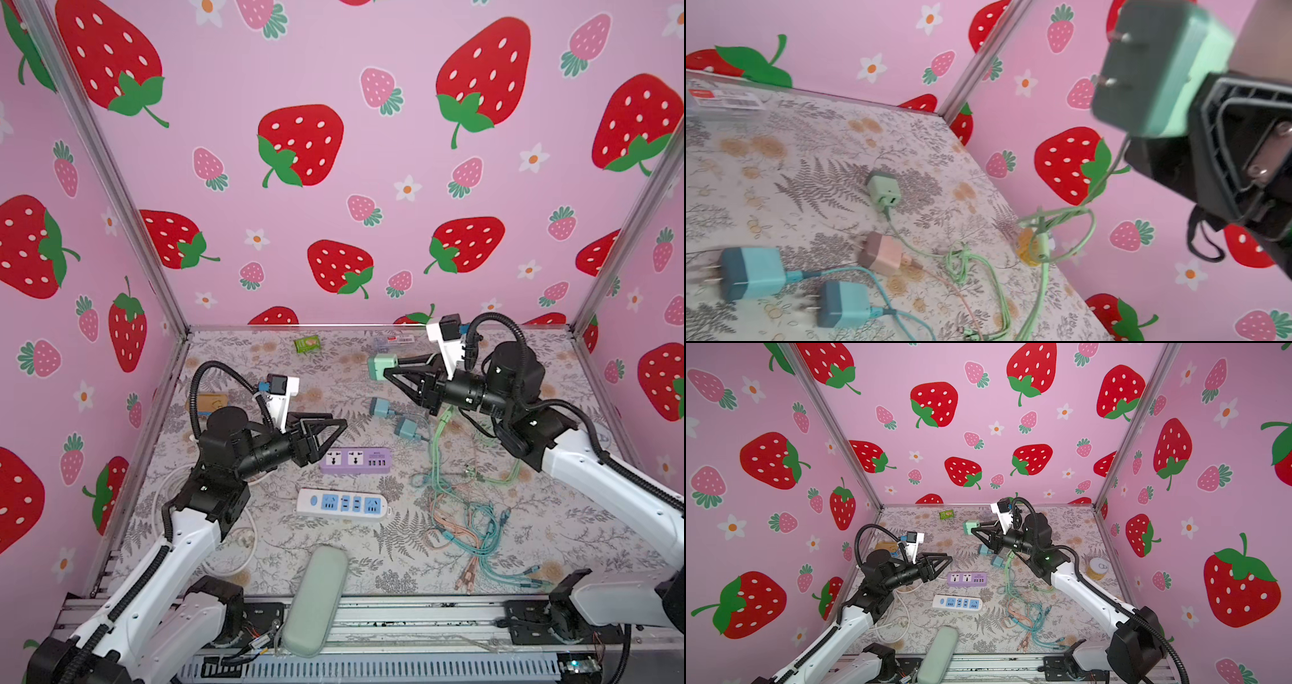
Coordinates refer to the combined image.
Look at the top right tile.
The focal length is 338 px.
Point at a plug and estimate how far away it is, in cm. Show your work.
Position in the image: (1154, 70)
Opposite edges: (1108, 49), (1201, 83)
Apparent size = √((1201 − 1108)² + (83 − 49)²) = 99 px
Real size ≈ 3.6 cm
Depth = focal length × real size / apparent size = 338 × 3.6 / 99 = 12.3 cm
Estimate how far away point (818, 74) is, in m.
0.599
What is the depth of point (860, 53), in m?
0.626
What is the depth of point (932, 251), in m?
0.534
